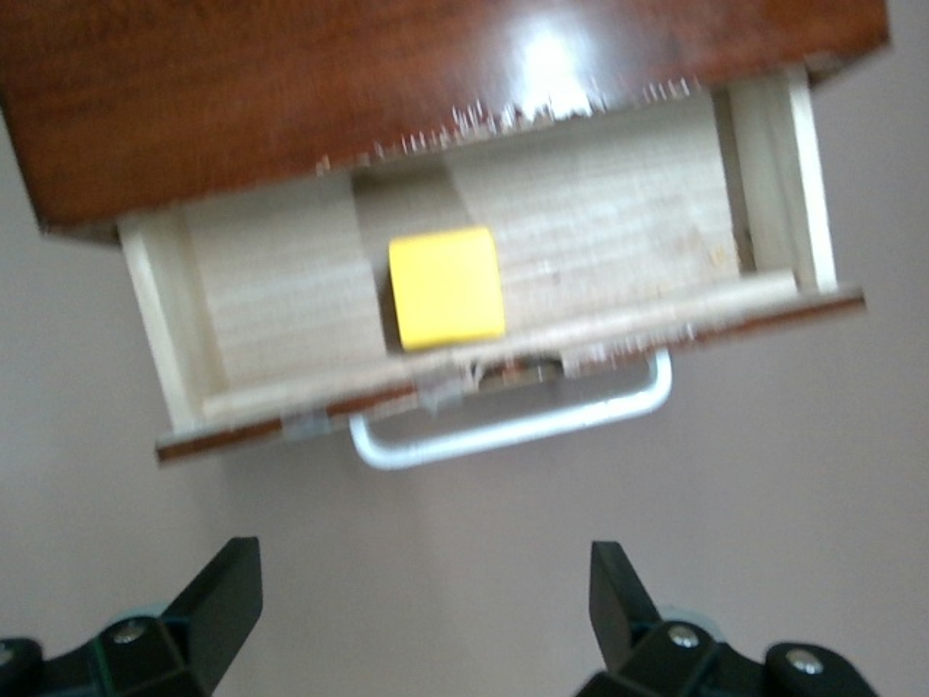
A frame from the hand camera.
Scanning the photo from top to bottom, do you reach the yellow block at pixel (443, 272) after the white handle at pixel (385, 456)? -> no
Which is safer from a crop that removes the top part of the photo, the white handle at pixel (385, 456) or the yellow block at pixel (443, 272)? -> the white handle
